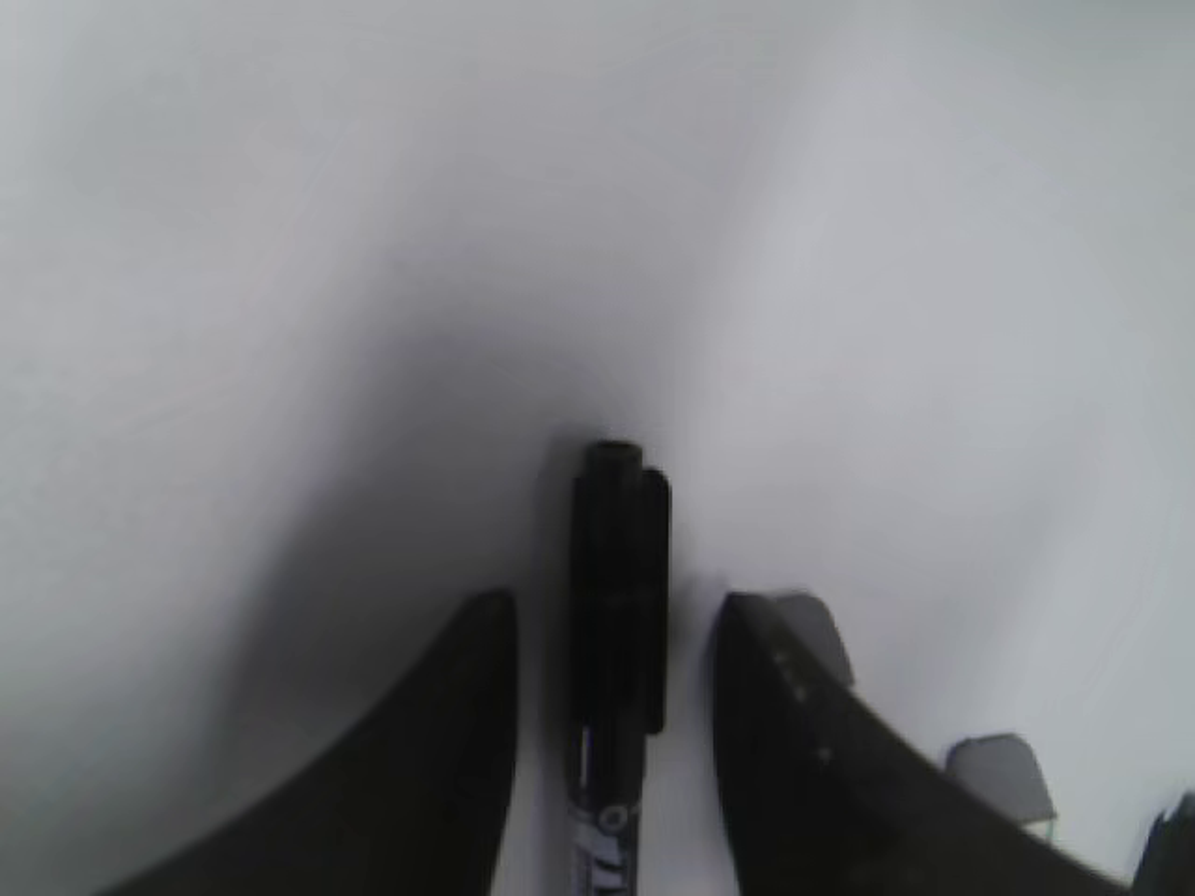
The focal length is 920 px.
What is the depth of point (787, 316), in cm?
12.2
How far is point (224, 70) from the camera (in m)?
0.10
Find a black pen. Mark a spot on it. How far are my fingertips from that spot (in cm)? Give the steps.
Where the fingertips would meet: pixel (615, 657), depth ≈ 12.0 cm
Black pen: pixel (620, 495), depth ≈ 11.4 cm
Ahead = object depth − fingertip depth = 11.4 − 12.0 = -0.6 cm
Right of the fingertips ≈ 0.1 cm
Down from the fingertips ≈ -2.2 cm
Distance = √(ahead² + right² + down²) = √((-0.6)² + 0.1² + (-2.2)²) = 2.3 cm
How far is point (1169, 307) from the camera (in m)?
0.14
